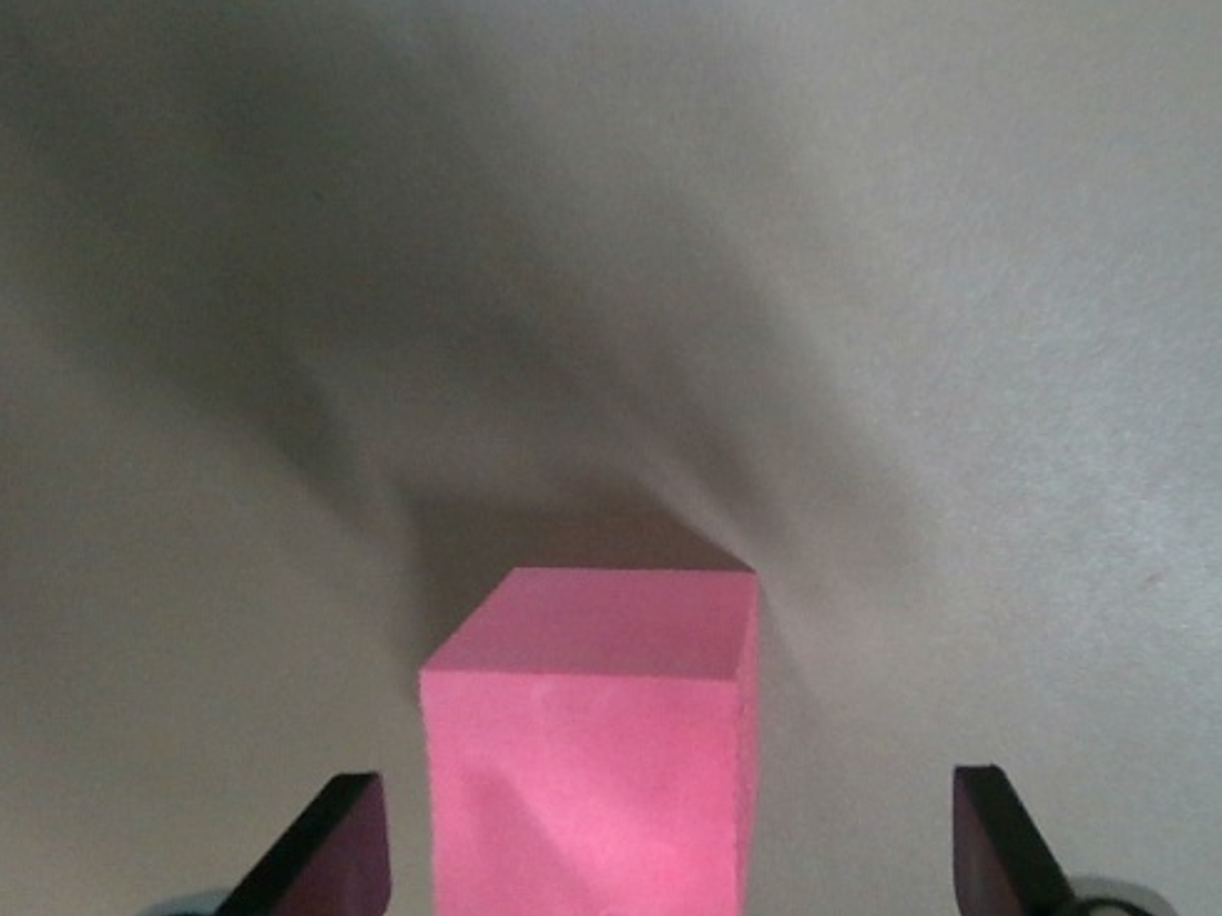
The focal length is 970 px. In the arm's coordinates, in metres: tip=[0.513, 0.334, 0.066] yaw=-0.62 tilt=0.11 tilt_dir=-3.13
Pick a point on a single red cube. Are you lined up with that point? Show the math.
Single red cube: at (593, 792)
Spot straight below the gripper: (680, 746)
Offset right in the picture ≈ -0.017 m
Offset up in the picture ≈ -0.009 m
Picture right, in the arm's axes = (cos(yaw), sin(yaw)) = (cos(-0.62), sin(-0.62)) = (0.814, -0.581)
Picture up, in the arm's axes = (-sin(yaw), cos(yaw)) = (0.581, 0.814)
Move = offset right · picture right + offset up · picture up = -0.017 · (0.814, -0.581) + (-0.009) · (0.581, 0.814) = (-0.019, 0.003) m
Goal = tip + move = (0.513, 0.334) + (-0.019, 0.003) = (0.494, 0.337) m
Distance to move = √((-0.019)² + 0.003²) = 0.019 m
Lined up (within 0.02 m)? 0.019 < 0.02, so yes
